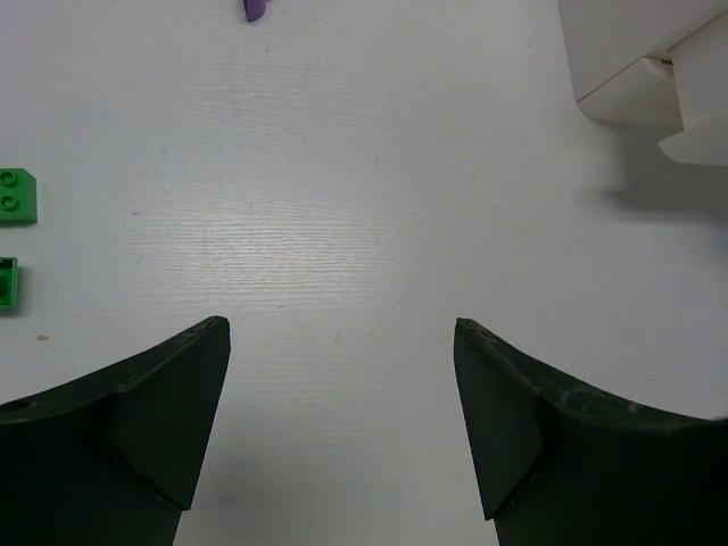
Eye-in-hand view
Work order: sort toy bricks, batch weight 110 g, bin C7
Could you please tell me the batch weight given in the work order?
110 g
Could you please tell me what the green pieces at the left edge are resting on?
A pale, flat surface
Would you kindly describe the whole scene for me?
A pale, mostly empty surface is seen between two dark gripper fingers at the bottom of the view. Two green toy bricks are partly visible at the left edge, and a small piece of something purple shows at the top. A white box-like object with flaps sits in the upper right corner, casting a soft shadow.
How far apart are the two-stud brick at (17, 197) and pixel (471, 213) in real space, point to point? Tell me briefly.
approx 337mm
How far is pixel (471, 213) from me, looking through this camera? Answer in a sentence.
It's about 391mm away.
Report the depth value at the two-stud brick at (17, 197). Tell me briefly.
Around 286mm.
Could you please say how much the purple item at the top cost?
Can't tell its price from the photo
